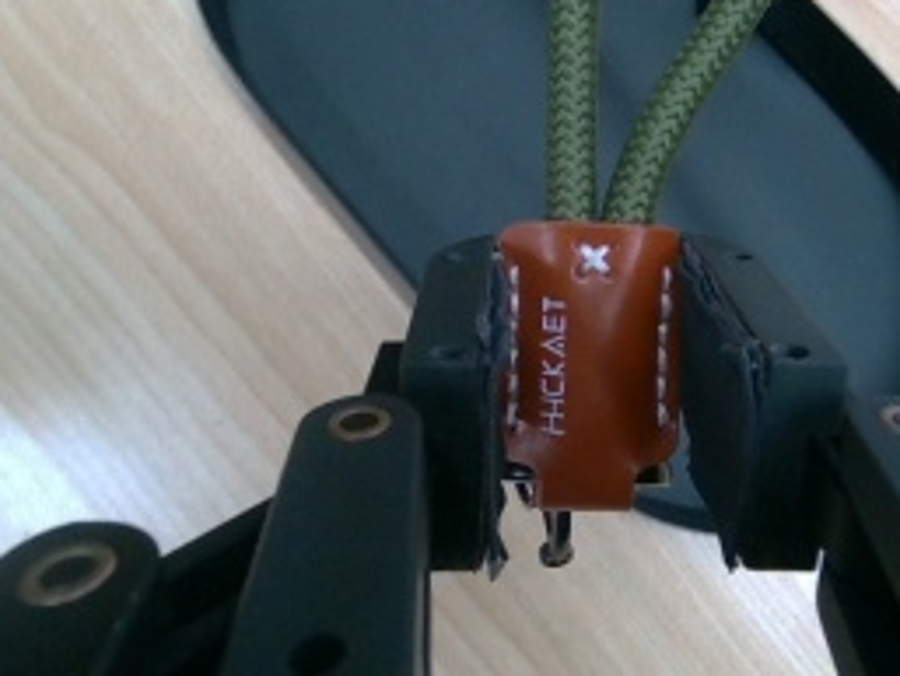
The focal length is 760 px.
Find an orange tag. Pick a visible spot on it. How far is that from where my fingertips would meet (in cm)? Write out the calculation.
Where the fingertips would meet: pixel (584, 299), depth ~ 11.2 cm
Orange tag: pixel (590, 397), depth ~ 8.8 cm
Ahead = object depth - fingertip depth = 8.8 - 11.2 = -2.4 cm
Right of the fingertips ~ -0.1 cm
Down from the fingertips ~ 1.0 cm
Distance = sqrt(ahead**2 + right**2 + down**2) = sqrt((-2.4)**2 + (-0.1)**2 + 1.0**2) = 2.6 cm
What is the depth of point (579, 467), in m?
0.09
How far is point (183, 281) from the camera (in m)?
0.26
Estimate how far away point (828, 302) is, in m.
0.26
